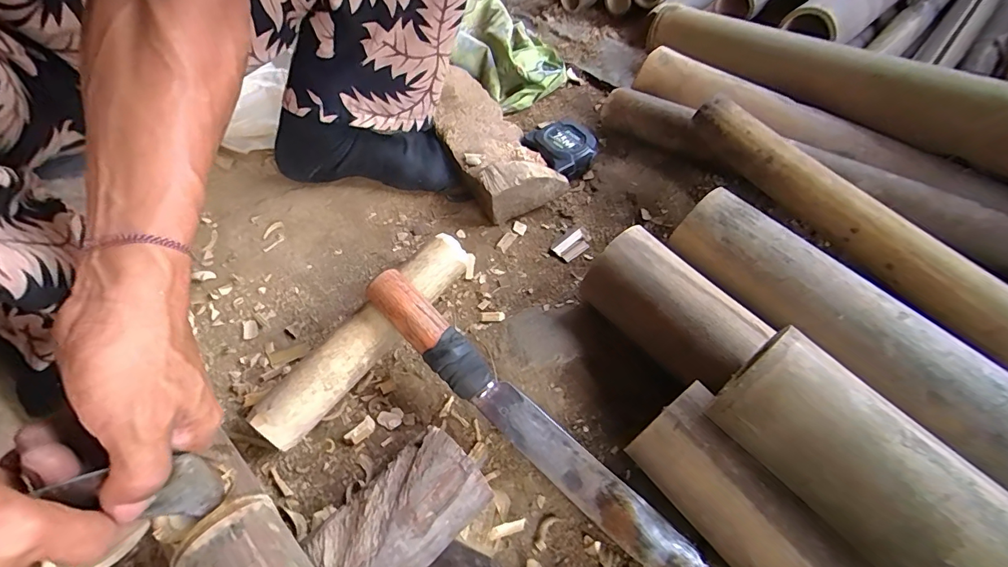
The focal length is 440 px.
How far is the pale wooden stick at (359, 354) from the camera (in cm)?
41.8
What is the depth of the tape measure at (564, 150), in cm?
58.2
